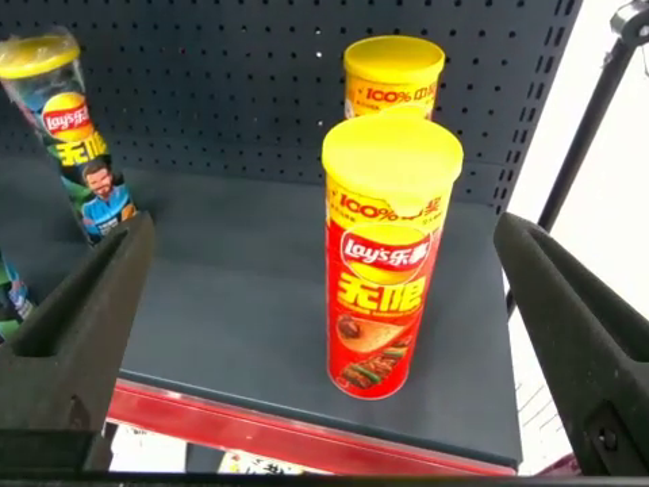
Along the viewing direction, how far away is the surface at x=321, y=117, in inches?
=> 19.7 in
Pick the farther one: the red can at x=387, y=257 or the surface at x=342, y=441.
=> The surface at x=342, y=441
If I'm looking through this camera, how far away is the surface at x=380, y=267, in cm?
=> 24.1 cm
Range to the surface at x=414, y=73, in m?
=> 0.304 m
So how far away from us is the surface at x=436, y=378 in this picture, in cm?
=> 36.1 cm
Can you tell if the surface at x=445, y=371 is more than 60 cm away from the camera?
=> No
